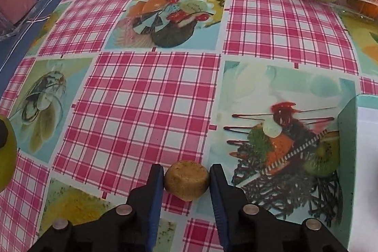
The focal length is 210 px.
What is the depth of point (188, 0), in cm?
20.6
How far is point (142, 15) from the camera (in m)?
0.208
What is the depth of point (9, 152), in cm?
9.2
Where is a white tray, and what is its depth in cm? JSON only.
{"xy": [353, 155], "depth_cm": 8.8}
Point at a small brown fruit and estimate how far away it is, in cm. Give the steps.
Location: (187, 180)
Edge pixels: (167, 168), (206, 190)
Apparent span = sqrt((206 - 167)^2 + (190 - 168)^2) = 45 px
True span: about 2.5 cm
Depth = focal length * true span / apparent span = 210 * 2.5 / 45 = 11.7 cm
